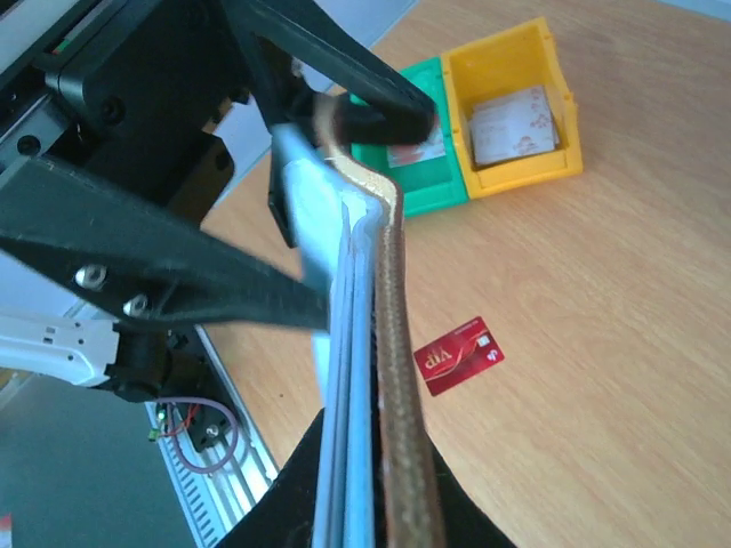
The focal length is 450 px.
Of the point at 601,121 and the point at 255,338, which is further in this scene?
the point at 255,338

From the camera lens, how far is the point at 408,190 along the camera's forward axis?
0.578m

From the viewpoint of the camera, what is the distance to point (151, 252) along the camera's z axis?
10.0cm

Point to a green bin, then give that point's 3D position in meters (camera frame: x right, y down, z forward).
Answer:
(424,192), at (0.071, -0.090, 0.515)

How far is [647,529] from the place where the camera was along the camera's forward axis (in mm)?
356

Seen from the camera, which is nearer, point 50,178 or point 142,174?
point 50,178

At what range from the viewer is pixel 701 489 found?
35.1 cm

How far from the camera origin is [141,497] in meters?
0.580

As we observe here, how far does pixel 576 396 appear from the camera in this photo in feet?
1.352

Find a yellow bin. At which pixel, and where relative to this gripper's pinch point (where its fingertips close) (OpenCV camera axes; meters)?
(520, 178), offset (0.168, -0.132, 0.384)

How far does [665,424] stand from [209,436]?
49.0 centimetres

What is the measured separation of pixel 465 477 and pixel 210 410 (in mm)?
326

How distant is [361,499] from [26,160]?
10.2 cm

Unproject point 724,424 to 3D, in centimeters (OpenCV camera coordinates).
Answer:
(29.3, 12.4, 35.9)

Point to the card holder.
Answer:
(383,343)

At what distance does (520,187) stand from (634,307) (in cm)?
17.8

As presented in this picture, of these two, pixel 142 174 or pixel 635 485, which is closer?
pixel 142 174

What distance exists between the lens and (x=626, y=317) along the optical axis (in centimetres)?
41.8

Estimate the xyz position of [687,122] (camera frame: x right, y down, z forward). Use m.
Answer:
(0.337, -0.154, 0.461)

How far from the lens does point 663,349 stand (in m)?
0.396
